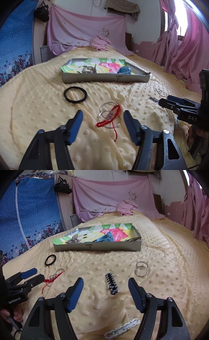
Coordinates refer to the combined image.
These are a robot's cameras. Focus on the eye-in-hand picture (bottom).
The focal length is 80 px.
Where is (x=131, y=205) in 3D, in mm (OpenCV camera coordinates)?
(429, -853, 1045)

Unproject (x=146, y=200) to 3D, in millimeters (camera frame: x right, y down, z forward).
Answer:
(831, -1148, 1138)

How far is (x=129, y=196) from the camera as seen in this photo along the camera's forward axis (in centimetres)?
120.7

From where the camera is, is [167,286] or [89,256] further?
[89,256]

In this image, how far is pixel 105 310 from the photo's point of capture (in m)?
0.105

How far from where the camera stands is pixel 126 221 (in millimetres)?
668

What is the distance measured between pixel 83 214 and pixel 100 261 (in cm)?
141.3

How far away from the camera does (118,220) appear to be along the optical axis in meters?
0.731

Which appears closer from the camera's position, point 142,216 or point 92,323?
point 92,323

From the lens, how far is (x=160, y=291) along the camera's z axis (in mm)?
115

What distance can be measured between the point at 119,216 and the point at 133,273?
38.88 inches

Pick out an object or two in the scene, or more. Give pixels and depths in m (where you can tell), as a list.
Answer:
- yellow blanket (163, 248): 0.226 m
- whole white clip (121, 328)
- black clip (112, 286): 0.141 m
- tray (98, 247): 0.249 m

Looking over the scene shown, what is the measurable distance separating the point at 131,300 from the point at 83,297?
0.263 ft

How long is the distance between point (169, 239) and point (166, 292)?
492 millimetres

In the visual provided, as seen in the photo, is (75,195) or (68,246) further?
(75,195)

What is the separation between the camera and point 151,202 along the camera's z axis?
1.112 m

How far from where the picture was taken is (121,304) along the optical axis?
11.2 cm

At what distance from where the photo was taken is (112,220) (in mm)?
754
